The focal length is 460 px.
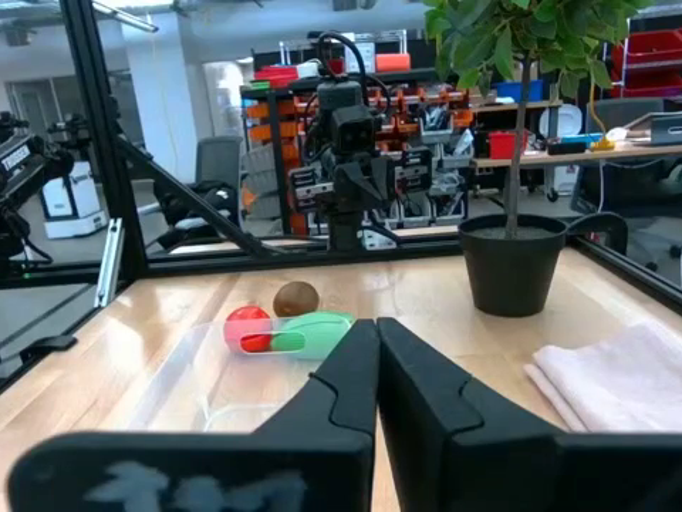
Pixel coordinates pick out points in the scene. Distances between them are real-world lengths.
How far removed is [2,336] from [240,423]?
279.9 cm

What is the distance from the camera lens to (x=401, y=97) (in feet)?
6.977

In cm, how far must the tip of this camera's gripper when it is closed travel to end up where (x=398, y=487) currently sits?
3.5

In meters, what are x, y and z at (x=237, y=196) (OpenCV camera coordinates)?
(-0.504, -0.288, 2.227)

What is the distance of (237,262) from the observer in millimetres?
759

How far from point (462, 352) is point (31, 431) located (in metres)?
0.408

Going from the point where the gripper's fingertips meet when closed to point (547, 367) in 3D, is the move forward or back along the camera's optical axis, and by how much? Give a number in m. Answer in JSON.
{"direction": "forward", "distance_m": 0.294}

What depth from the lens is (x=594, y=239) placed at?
0.716 meters

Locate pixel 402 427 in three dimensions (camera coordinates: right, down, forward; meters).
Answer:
(0.010, 0.029, 0.078)

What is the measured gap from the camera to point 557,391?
0.382 m

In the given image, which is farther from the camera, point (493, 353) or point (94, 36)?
point (94, 36)

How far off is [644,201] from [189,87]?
14.025 feet

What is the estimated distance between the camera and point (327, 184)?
57.8 cm

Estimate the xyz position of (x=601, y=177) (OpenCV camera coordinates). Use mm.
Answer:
(1441, -437, 2563)

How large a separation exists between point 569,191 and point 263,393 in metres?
3.635

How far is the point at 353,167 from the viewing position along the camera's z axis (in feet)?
1.819

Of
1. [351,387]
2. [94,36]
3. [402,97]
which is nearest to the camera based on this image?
[351,387]

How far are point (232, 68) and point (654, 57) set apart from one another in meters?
3.839

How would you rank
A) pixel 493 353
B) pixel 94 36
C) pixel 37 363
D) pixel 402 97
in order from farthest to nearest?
pixel 402 97 > pixel 94 36 > pixel 37 363 > pixel 493 353

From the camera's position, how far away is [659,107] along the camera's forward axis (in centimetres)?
260.3

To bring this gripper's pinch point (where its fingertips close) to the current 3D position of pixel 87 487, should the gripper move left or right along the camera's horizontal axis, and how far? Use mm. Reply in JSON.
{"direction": "left", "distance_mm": 27}

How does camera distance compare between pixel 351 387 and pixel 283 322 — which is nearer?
pixel 351 387

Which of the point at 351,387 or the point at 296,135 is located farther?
the point at 296,135

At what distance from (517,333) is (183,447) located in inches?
19.91

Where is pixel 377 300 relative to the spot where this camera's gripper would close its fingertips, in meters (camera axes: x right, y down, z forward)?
(0.039, 0.040, 0.495)

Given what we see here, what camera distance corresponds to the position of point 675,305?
1.664 feet

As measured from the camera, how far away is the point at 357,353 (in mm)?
83
